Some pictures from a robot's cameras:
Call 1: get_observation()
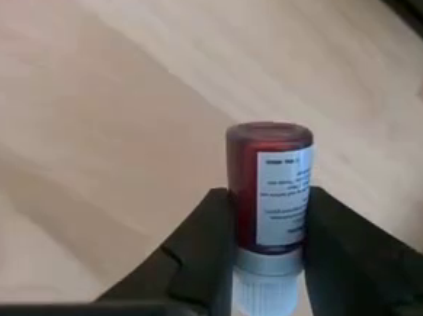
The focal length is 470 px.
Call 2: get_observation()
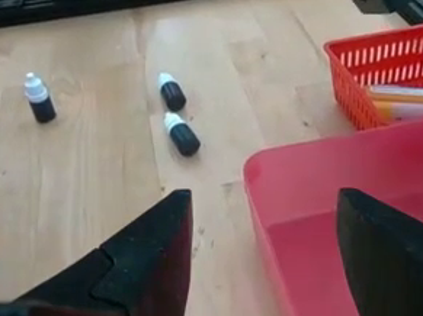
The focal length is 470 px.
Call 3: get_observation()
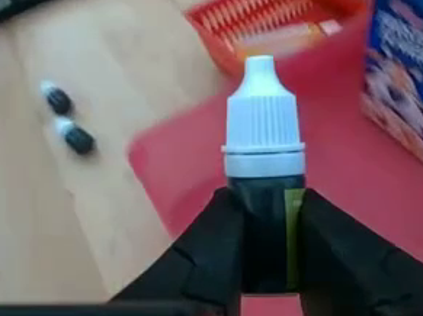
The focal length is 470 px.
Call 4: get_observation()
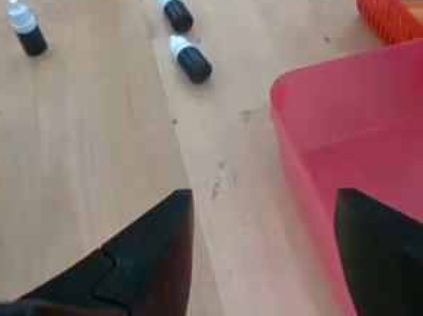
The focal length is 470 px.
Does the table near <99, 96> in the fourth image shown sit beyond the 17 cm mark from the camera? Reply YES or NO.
YES

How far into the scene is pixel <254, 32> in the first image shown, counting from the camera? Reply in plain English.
The camera sees pixel <254, 32> in the first image shown at a depth of 14.3 cm.

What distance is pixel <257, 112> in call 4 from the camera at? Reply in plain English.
Pixel <257, 112> in call 4 has a depth from the camera of 32.8 cm.

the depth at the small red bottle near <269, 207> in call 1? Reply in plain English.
The camera sees the small red bottle near <269, 207> in call 1 at a depth of 9.2 cm.

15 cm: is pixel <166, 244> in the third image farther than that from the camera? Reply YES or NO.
YES

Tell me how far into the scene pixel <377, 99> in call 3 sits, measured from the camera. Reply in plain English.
The picture puts pixel <377, 99> in call 3 at a depth of 34.2 cm.

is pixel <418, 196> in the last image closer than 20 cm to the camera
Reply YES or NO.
NO

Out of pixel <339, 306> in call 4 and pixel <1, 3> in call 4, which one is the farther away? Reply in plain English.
Between pixel <339, 306> in call 4 and pixel <1, 3> in call 4, the greater distance from the camera belongs to pixel <1, 3> in call 4.

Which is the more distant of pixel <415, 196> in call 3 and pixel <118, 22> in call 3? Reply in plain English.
Of pixel <415, 196> in call 3 and pixel <118, 22> in call 3, the one sitting further away is pixel <118, 22> in call 3.

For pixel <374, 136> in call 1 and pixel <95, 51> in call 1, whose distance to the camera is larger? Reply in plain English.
Of pixel <374, 136> in call 1 and pixel <95, 51> in call 1, the one sitting further away is pixel <374, 136> in call 1.

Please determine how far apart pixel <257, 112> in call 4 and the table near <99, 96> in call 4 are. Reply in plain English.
The real-world distance between pixel <257, 112> in call 4 and the table near <99, 96> in call 4 is approximately 12.0 cm.

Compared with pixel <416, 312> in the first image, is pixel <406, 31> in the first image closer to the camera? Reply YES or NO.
NO

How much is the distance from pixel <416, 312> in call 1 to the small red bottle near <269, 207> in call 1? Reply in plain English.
The distance from pixel <416, 312> in call 1 to the small red bottle near <269, 207> in call 1 is 3.9 cm.

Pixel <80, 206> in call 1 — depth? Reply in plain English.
Pixel <80, 206> in call 1 appears at a camera distance of 14.2 cm.

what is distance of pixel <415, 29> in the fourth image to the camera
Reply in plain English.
The estimated depth of pixel <415, 29> in the fourth image from the camera is 29.4 cm.

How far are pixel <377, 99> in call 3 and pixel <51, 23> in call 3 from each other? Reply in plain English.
Going straight from pixel <377, 99> in call 3 to pixel <51, 23> in call 3 covers 38.5 cm.

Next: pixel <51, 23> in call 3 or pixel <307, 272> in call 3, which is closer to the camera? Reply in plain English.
Depth-wise, of pixel <51, 23> in call 3 and pixel <307, 272> in call 3, the nearer is pixel <307, 272> in call 3.

